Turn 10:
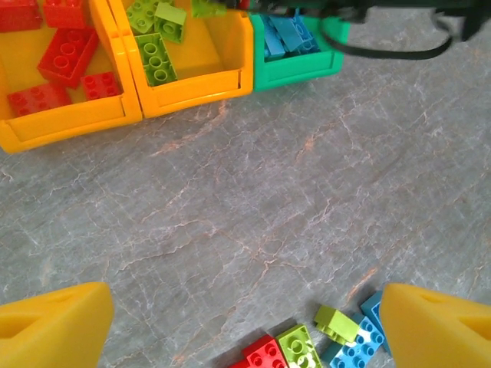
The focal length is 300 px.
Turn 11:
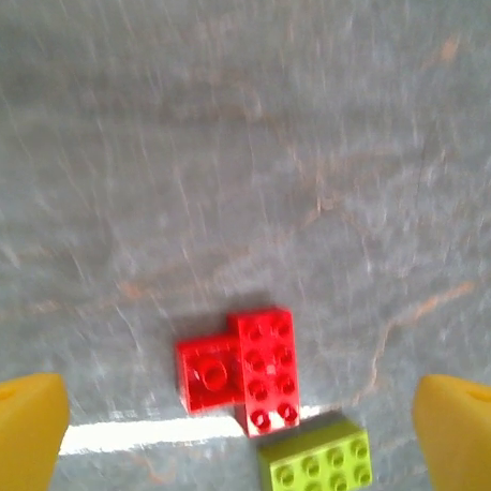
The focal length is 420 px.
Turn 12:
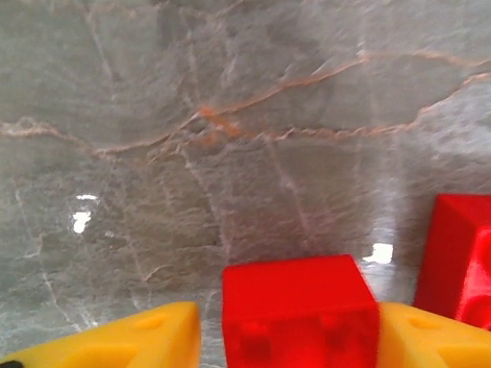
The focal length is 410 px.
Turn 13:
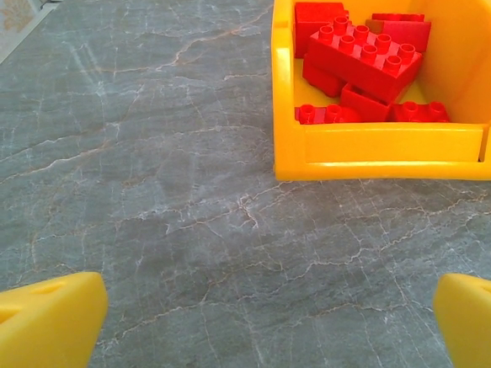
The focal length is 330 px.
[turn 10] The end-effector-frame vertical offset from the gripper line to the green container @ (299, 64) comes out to 4.6 centimeters up.
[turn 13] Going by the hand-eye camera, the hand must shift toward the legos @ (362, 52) up.
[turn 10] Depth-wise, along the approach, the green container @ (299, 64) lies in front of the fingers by 29.6 centimeters.
